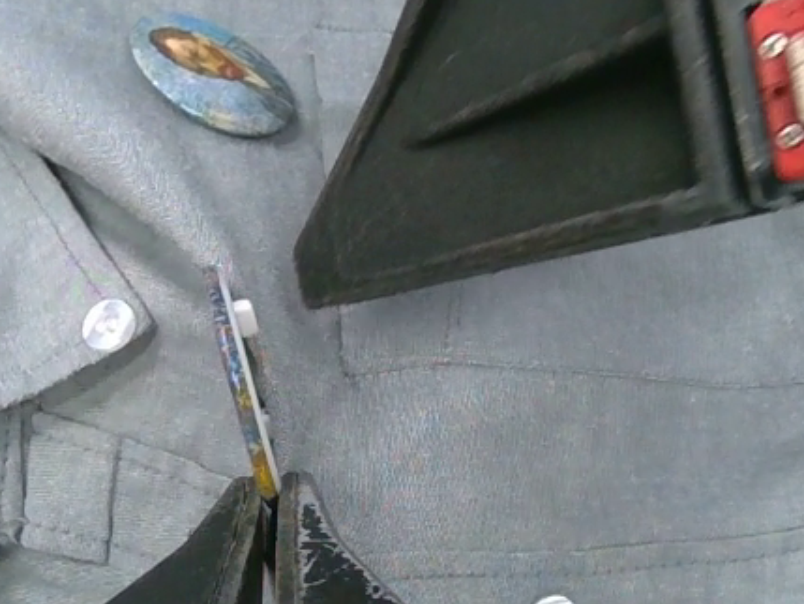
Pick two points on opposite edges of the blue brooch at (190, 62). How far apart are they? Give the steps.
Real size ≈ 4.3 cm
Edges: (134, 29), (287, 120)
Apparent size = √((287 - 134)² + (120 - 29)²) = 178 px
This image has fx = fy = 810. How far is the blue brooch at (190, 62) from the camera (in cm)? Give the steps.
Depth = focal length · real size / apparent size = 810 · 4.3 / 178 = 19.6 cm
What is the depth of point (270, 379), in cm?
17.7
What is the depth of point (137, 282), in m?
0.187
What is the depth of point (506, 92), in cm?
11.7
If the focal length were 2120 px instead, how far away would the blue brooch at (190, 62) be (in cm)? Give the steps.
Depth = focal length · real size / apparent size = 2120 · 4.3 / 178 = 51.2 cm
